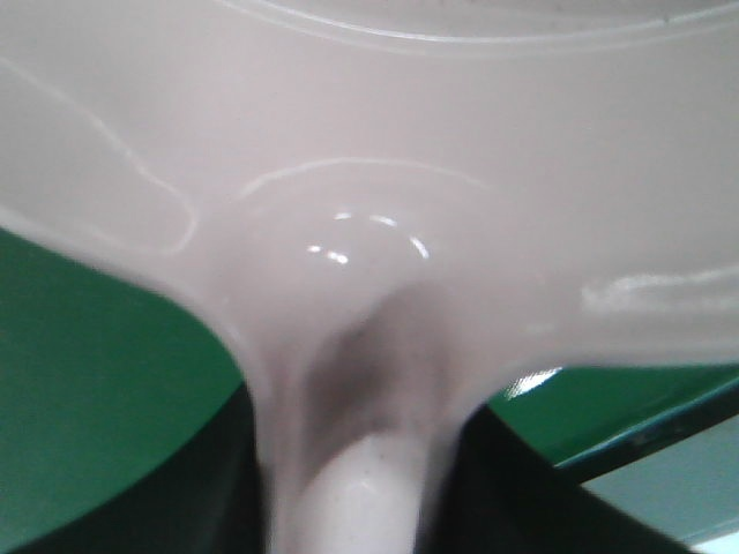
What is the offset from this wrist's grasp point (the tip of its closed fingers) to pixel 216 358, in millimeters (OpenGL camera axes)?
(-51, -10, -93)

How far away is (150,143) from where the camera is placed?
0.385 ft

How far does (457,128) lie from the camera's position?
0.118 meters

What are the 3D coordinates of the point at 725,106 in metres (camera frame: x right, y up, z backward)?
(0.072, 0.028, -0.110)

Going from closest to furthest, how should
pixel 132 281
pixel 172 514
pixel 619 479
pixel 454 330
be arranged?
pixel 172 514, pixel 454 330, pixel 132 281, pixel 619 479

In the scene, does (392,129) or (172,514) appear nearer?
(172,514)

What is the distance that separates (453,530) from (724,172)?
0.084m

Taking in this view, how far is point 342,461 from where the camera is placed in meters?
0.094

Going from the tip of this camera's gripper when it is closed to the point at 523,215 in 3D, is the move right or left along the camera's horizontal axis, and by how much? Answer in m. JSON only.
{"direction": "right", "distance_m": 0.034}

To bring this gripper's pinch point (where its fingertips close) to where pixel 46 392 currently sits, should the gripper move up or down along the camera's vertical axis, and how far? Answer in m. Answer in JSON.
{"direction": "down", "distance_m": 0.031}

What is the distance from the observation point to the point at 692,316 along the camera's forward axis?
11.7 centimetres

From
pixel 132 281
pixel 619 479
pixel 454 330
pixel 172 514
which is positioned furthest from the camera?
pixel 619 479

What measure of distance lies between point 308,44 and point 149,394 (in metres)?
0.173

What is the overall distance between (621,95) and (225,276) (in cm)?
8.9

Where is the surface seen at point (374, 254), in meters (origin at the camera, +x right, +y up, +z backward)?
(0.004, -0.001, -0.115)

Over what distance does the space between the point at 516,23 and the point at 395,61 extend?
0.080ft

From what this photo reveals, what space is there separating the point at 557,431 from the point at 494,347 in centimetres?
11.5

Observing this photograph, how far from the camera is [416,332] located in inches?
4.30

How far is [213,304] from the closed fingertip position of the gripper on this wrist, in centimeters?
4.7

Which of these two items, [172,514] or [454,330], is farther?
[454,330]

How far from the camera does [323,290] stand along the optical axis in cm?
11.2

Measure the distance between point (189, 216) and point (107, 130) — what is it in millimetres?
23

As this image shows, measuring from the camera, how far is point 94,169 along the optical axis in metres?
0.119

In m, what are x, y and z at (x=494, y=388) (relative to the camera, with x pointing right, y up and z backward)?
(0.038, -0.037, -0.154)

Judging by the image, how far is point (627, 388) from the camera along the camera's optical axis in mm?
192

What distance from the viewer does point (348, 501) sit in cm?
9.0

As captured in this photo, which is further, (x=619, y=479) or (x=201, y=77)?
(x=619, y=479)
